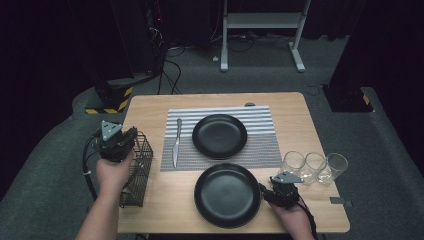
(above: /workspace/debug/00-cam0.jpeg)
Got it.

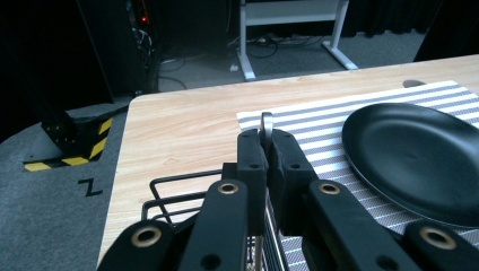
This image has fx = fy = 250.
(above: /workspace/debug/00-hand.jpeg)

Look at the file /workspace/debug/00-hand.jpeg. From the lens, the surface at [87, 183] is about 107.5 centimeters away.
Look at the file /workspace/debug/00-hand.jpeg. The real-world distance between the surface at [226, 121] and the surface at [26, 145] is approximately 136.4 centimeters.
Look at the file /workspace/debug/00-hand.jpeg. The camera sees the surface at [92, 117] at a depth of 136.0 centimeters.
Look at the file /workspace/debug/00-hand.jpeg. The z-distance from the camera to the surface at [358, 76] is 50.7 centimeters.
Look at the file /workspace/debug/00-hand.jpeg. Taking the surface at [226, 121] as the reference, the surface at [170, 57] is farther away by 148.5 centimeters.
